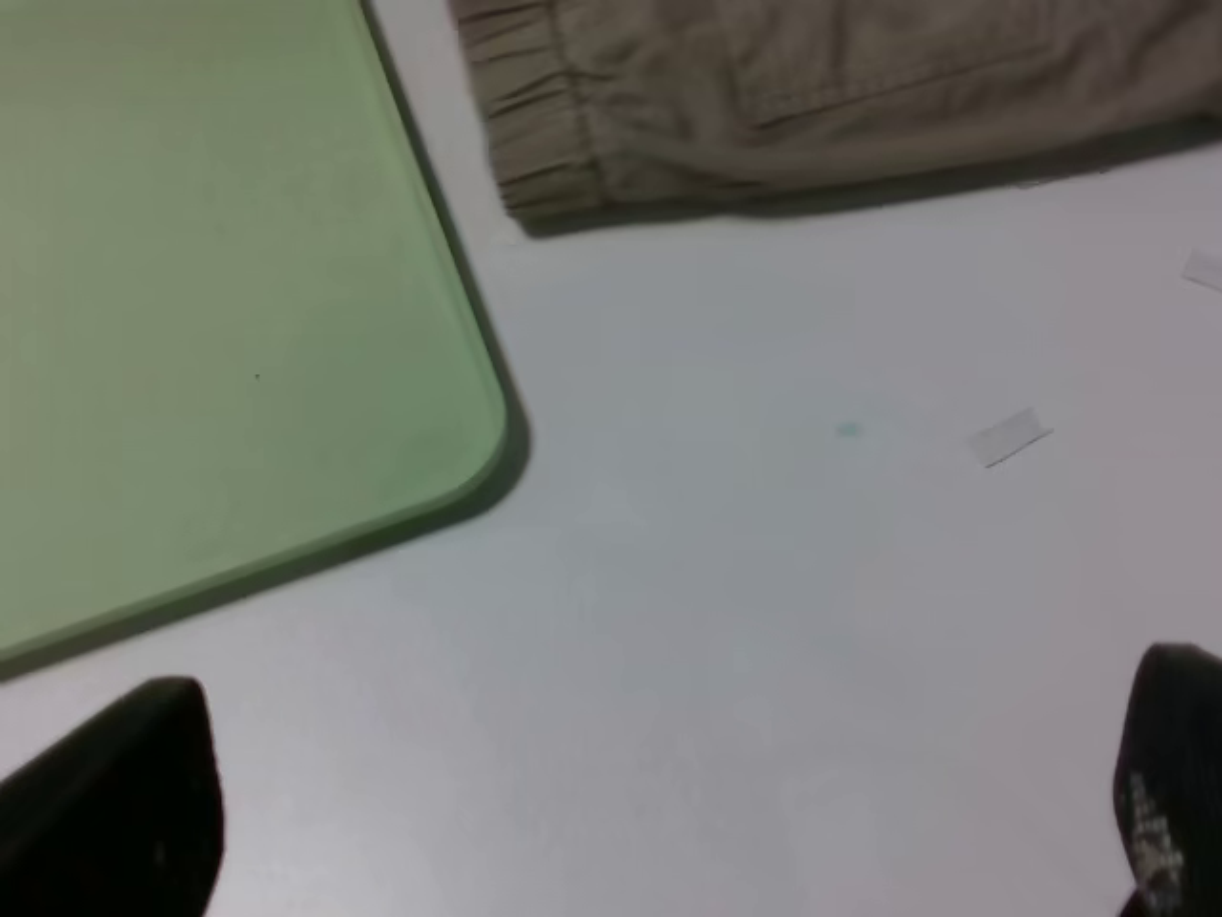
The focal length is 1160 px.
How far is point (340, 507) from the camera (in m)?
0.41
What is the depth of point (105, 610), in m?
0.39
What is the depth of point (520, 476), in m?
0.42
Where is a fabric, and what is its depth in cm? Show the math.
Position in the image: (617, 104)
Edge pixels: (482, 110), (1205, 110)
Size in the image = 1205 − 482 = 723 px
Actual size ≈ 29.1 cm
Depth = focal length × actual size / size in the image = 1160 × 29.1 / 723 = 46.7 cm
